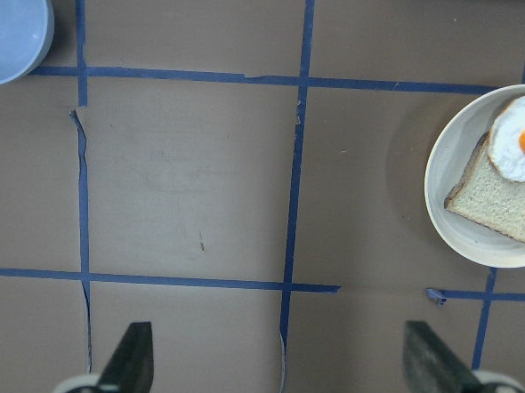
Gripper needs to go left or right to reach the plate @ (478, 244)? right
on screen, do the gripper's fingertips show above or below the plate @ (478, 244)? Below
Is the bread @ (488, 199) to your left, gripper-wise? No
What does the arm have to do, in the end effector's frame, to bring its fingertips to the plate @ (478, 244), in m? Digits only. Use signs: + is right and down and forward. (0.254, 0.046, 0.310)
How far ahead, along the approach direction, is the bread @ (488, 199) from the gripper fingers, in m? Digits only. 0.296
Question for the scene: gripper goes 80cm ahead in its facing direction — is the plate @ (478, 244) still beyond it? No
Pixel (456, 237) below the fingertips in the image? No
